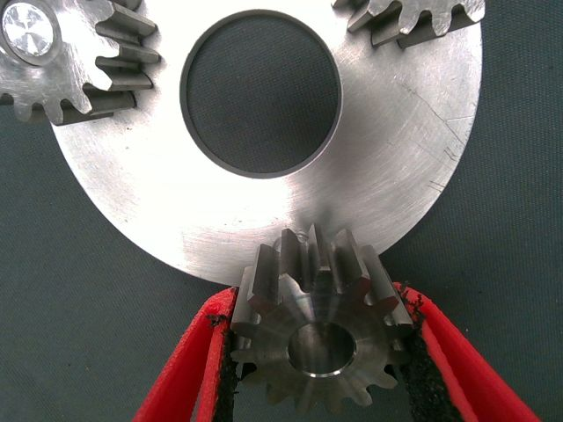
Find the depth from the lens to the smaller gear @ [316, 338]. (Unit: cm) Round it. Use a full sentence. The distance from the camera to the smaller gear @ [316, 338] is 8 cm.
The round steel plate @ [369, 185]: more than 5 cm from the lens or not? yes
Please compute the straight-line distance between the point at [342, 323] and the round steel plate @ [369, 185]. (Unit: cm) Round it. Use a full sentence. Measured point to point, the point at [342, 323] and the round steel plate @ [369, 185] are 5 cm apart.
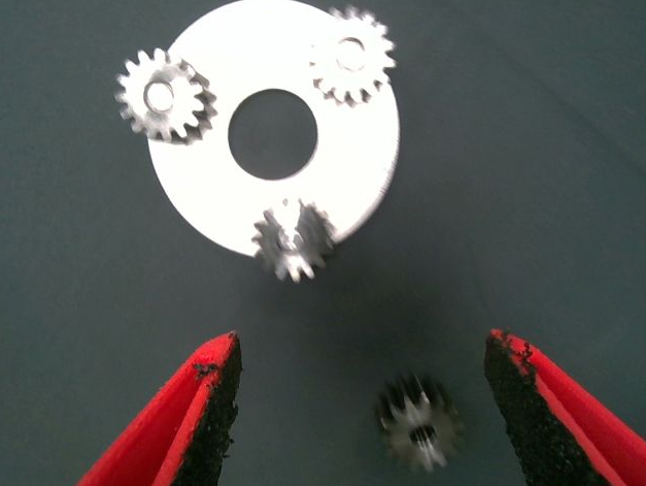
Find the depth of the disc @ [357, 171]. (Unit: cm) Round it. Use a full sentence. The distance from the camera to the disc @ [357, 171] is 21 cm.
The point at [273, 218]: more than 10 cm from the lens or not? yes
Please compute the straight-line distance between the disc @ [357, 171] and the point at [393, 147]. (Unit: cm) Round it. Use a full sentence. Measured point to point, the disc @ [357, 171] and the point at [393, 147] are 2 cm apart.
